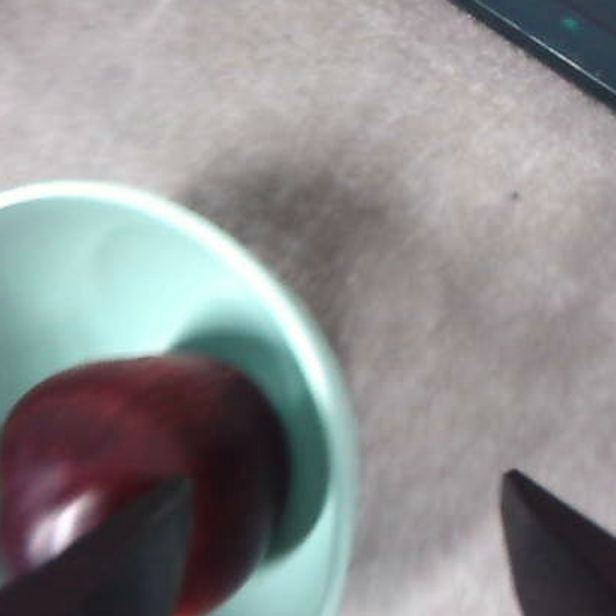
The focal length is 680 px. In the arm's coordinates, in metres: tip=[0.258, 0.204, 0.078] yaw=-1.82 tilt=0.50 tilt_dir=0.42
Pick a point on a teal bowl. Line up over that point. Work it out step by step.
Teal bowl: pixel (50, 277)
Spot straight below the gripper: (348, 495)
Gap right in the image ≈ -0.076 m
Gap up in the image ≈ 0.042 m
Image right, in the arm's axes = (cos(yaw), sin(yaw)) = (cos(-1.82), sin(-1.82)) = (-0.247, -0.969)
Image up, in the arm's axes = (-sin(yaw), cos(yaw)) = (0.969, -0.247)
Move = gap right × image right + gap up × image up = -0.076 × (-0.247, -0.969) + 0.042 × (0.969, -0.247) = (0.059, 0.063) m
New position = tip + move = (0.258, 0.204) + (0.059, 0.063) = (0.317, 0.267) m
Length of the move = √(0.059² + 0.063²) = 0.086 m
Already lined up (within 0.02 m)? 0.086 ≥ 0.02, so no
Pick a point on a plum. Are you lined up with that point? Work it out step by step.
Plum: pixel (97, 432)
Spot straight below the gripper: (348, 495)
Gap right in the image ≈ -0.051 m
Gap up in the image ≈ 0.009 m
Image right, in the arm's axes = (cos(yaw), sin(yaw)) = (cos(-1.82), sin(-1.82)) = (-0.247, -0.969)
Image up, in the arm's axes = (-sin(yaw), cos(yaw)) = (0.969, -0.247)
Move = gap right × image right + gap up × image up = -0.051 × (-0.247, -0.969) + 0.009 × (0.969, -0.247) = (0.021, 0.047) m
New position = tip + move = (0.258, 0.204) + (0.021, 0.047) = (0.279, 0.251) m
Length of the move = √(0.021² + 0.047²) = 0.051 m
Lined up (within 0.02 m)? 0.051 ≥ 0.02, so no
